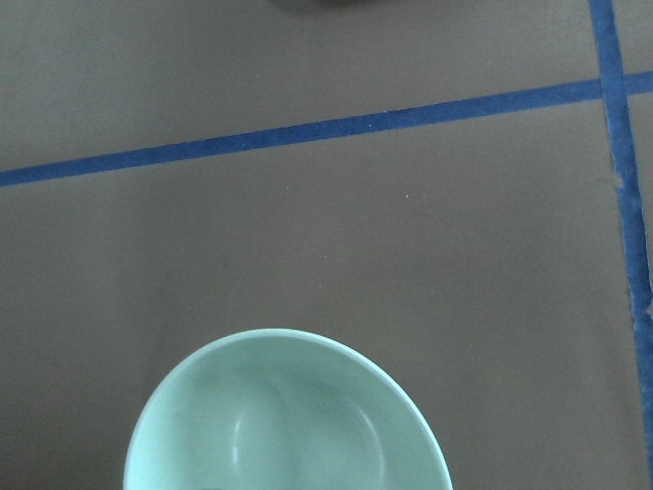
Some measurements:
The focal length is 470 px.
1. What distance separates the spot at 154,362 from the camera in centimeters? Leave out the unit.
26.4
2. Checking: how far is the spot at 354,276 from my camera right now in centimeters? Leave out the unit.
24.1
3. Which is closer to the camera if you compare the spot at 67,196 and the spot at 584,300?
spot at 584,300
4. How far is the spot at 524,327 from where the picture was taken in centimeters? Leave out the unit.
21.9
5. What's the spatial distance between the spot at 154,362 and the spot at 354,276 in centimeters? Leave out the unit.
12.3
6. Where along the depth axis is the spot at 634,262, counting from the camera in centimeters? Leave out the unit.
21.1
